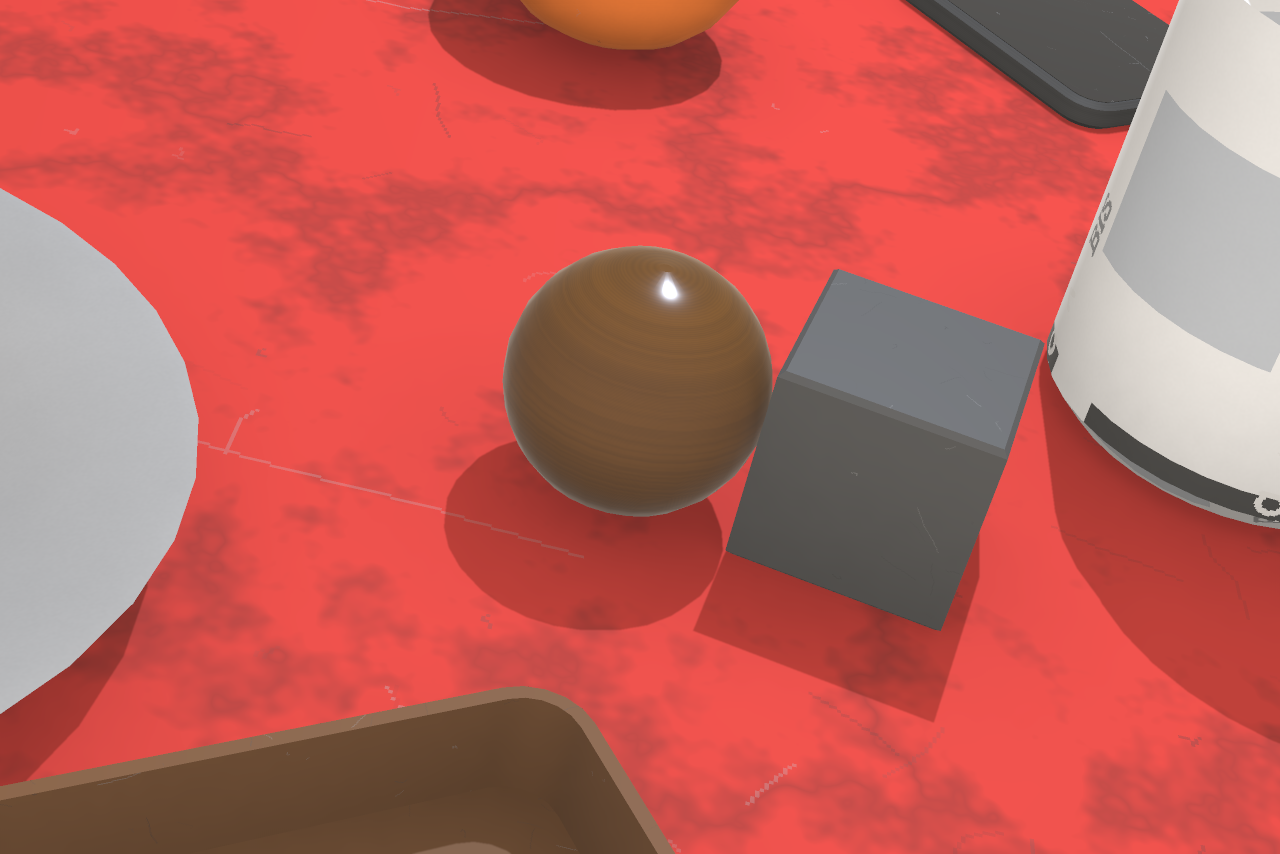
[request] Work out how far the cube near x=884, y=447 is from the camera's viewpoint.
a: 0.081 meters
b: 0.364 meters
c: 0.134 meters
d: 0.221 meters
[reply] b
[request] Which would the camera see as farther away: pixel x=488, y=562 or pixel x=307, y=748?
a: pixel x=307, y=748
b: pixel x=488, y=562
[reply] b
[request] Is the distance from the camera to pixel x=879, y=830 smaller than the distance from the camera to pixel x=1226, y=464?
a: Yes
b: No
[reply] a
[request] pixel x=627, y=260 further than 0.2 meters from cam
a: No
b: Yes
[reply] b
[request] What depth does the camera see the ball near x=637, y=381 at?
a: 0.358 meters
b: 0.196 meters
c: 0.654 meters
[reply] a
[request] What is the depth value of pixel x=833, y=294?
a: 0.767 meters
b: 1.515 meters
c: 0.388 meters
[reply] c
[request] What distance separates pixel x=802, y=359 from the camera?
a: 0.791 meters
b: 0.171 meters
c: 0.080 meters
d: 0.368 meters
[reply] d
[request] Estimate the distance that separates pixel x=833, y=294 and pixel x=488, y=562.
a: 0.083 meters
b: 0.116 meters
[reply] a
